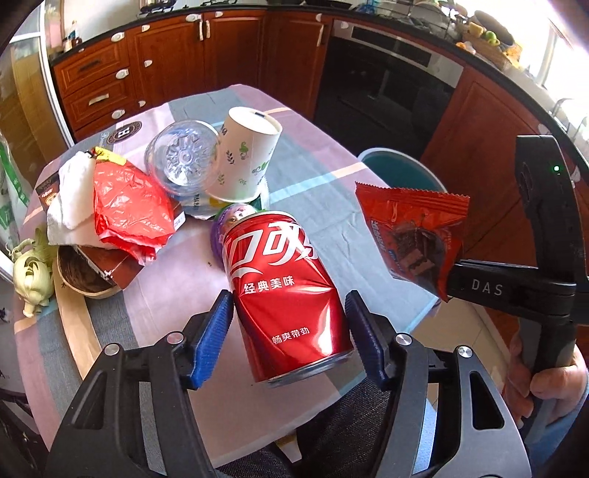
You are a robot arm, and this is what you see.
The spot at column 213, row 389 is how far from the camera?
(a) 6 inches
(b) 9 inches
(a)
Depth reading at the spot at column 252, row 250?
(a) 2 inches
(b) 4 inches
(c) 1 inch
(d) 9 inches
(b)
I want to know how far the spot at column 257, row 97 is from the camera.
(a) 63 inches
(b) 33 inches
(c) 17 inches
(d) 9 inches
(c)
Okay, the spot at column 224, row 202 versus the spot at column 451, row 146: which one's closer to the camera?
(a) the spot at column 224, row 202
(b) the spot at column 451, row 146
(a)
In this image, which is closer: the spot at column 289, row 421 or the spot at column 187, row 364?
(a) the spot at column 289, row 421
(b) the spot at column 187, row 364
(b)
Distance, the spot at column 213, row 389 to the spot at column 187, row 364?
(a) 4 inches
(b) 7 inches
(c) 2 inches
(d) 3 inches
(a)
